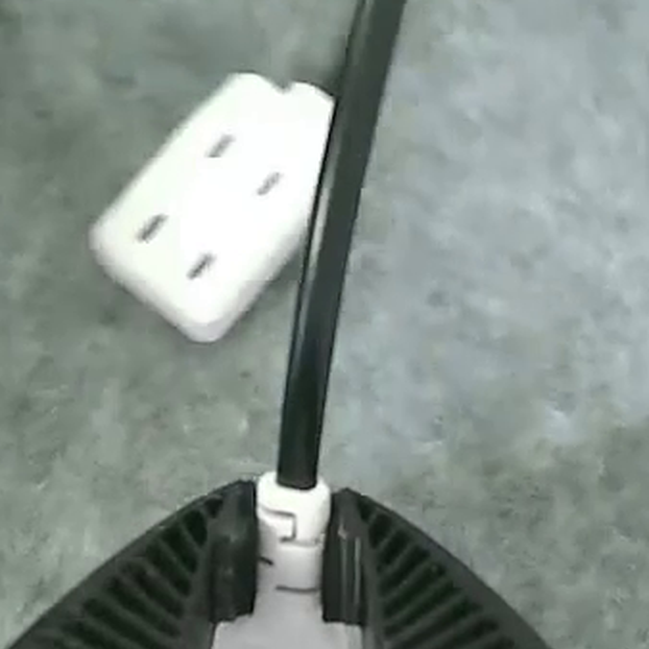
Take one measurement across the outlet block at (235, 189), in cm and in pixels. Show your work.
True size ≈ 5.9 cm
Edges: (143, 298), (321, 90)
Apparent size = √((321 - 143)² + (298 - 90)²) = 274 px
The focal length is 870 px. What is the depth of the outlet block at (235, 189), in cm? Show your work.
Depth = focal length · true size / apparent size = 870 · 5.9 / 274 = 18.7 cm
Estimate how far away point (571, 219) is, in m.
0.201
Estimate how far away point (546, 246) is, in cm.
20.0
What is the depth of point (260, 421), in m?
0.193
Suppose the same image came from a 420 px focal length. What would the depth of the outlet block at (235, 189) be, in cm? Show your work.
Depth = focal length · true size / apparent size = 420 · 5.9 / 274 = 9.0 cm
